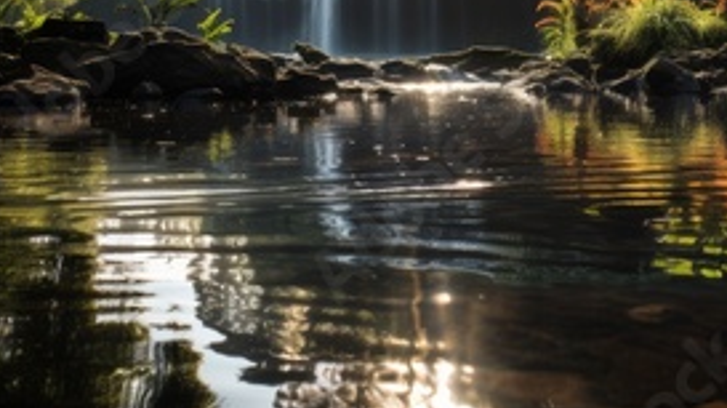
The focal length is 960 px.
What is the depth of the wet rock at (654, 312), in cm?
236.3
